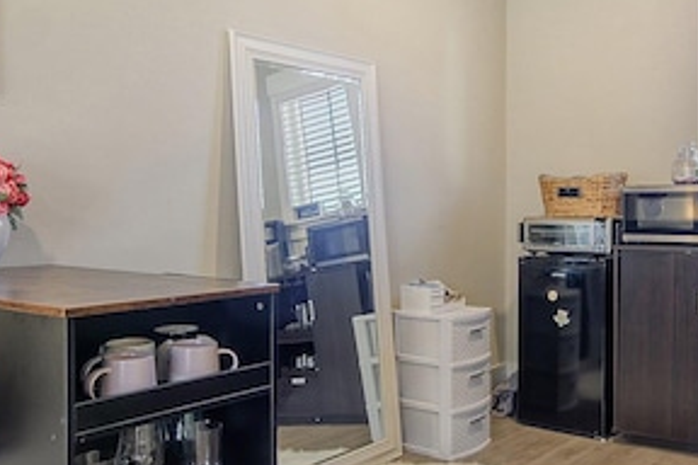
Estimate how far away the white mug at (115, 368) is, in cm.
160.6
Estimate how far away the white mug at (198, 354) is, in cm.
174.1
